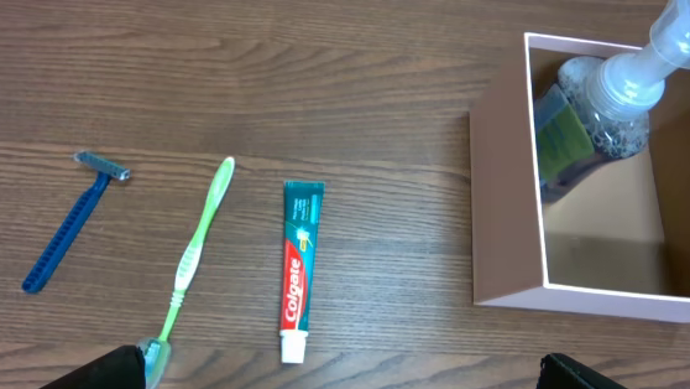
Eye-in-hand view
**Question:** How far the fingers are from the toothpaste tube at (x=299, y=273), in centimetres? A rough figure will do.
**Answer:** About 21 centimetres straight-line.

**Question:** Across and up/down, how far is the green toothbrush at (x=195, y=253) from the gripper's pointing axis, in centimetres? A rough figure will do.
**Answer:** You'd move 12 centimetres to the left and 9 centimetres down.

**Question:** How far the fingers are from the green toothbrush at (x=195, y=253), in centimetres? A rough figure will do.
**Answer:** About 25 centimetres straight-line.

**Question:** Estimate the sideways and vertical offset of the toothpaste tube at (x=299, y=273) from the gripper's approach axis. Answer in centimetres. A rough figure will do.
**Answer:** The alignment correction needed for the toothpaste tube at (x=299, y=273) in the gripper frame is 3 centimetres to the left and 10 centimetres down.

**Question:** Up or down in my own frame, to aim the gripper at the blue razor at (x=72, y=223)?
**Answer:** For pointing at the blue razor at (x=72, y=223), the required vertical shift in the end effector's frame is down.

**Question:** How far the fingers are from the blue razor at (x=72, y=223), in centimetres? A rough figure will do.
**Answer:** About 31 centimetres straight-line.

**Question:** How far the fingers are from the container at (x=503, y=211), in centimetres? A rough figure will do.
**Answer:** About 23 centimetres straight-line.

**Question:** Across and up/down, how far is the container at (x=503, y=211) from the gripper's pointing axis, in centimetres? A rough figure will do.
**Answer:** To line the gripper up with the container at (x=503, y=211) in its own frame, it should move 12 centimetres to the right and 5 centimetres down.

